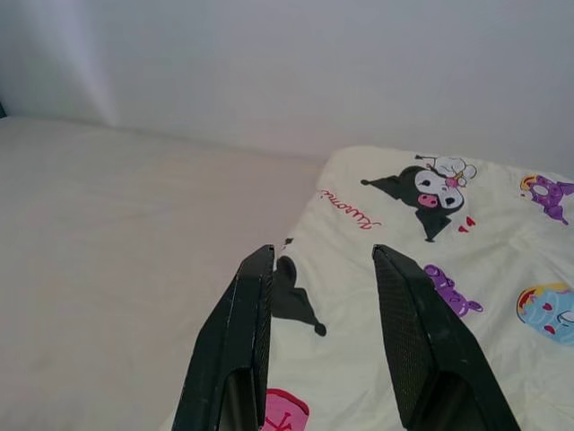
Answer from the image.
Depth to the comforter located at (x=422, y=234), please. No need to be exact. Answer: 67 cm
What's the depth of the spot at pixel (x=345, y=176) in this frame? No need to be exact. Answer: 81 cm
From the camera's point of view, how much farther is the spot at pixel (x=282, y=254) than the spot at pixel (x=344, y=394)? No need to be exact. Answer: 21 cm
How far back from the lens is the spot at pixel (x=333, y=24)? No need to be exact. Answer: 83 cm
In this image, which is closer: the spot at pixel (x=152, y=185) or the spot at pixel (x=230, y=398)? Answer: the spot at pixel (x=230, y=398)
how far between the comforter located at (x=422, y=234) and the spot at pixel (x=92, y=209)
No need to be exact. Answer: 73 cm
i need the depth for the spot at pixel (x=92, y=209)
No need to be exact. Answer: 84 cm
